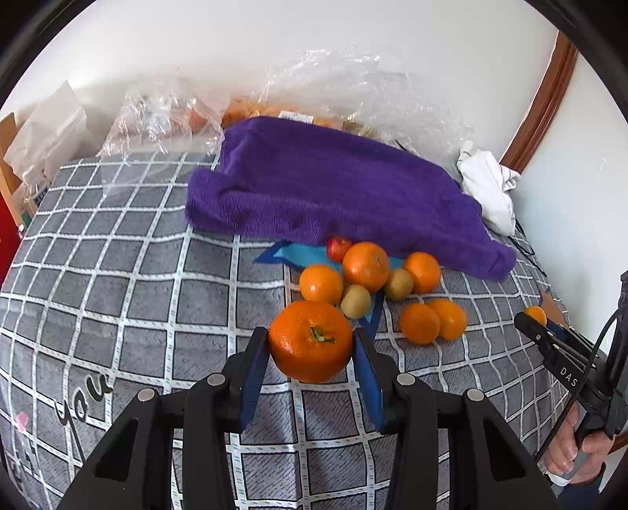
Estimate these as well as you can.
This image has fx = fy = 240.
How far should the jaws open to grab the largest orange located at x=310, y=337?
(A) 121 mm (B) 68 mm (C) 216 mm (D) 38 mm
(D)

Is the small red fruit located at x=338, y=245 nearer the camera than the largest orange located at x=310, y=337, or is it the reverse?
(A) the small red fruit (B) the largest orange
(B)

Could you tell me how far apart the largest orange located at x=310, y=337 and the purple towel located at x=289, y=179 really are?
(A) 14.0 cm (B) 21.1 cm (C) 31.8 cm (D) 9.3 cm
(B)

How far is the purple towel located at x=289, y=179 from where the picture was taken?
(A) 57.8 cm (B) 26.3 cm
(B)

